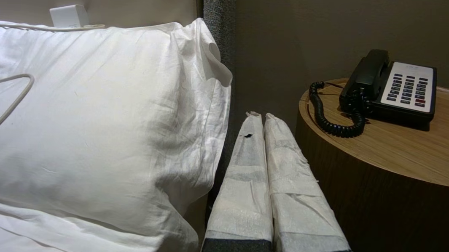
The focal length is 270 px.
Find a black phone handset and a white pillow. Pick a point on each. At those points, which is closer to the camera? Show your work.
Black phone handset: at (370, 99), depth ≈ 48.1 cm
White pillow: at (93, 169), depth ≈ 28.6 cm
Compare the depths: 28.6 < 48.1
Closer to the camera: white pillow
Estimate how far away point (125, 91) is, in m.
0.361
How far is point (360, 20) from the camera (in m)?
0.677
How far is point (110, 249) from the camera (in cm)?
26.8
